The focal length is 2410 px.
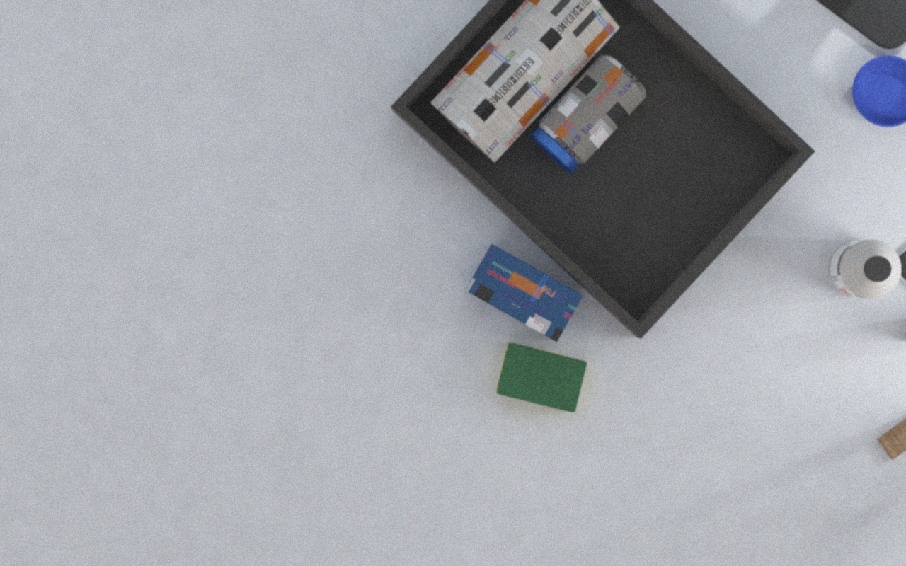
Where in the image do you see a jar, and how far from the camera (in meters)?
[588, 113], 2.817 meters

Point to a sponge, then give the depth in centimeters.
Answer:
(541,377), 286.0 centimeters

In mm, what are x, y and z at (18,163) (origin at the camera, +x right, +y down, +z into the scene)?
(-522, -144, 2893)

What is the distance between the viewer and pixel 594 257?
2.891 meters

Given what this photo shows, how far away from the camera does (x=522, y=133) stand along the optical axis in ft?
9.481

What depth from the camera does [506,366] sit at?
112.58 inches

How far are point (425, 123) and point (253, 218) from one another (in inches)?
9.31

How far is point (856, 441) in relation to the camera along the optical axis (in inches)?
113.97

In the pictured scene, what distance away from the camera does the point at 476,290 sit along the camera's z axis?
281.9cm

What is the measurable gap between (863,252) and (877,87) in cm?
23.4

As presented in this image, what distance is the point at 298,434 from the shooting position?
289.5cm

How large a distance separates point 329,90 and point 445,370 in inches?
14.35

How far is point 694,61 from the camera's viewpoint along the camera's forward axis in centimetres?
286.9

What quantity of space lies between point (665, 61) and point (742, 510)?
548 mm

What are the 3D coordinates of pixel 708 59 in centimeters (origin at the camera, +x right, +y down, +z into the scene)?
(29.9, -26.2, 281.7)

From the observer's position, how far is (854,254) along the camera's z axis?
2780mm
